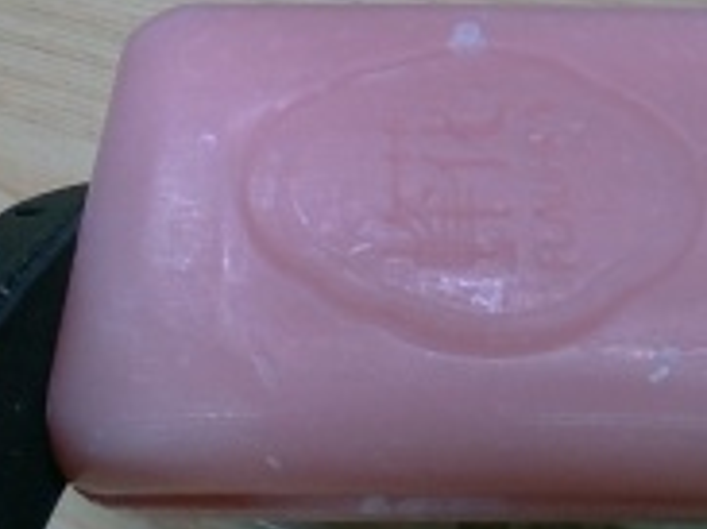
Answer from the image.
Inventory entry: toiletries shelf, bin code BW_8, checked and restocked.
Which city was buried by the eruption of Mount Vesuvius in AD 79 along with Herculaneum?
Pompeii was buried along with Herculaneum.
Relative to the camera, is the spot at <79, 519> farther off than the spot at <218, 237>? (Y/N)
Y.
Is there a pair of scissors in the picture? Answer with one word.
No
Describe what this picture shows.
A pink bar of soap with an oval stamp pressed into its top sits on a light wood-like surface, with a dark object partly visible at the left.
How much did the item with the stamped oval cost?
The photo doesn't show its price, so I can't tell.
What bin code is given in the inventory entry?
The bin code is BW_8.
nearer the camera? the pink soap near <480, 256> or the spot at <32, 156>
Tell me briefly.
The pink soap near <480, 256> is closer.
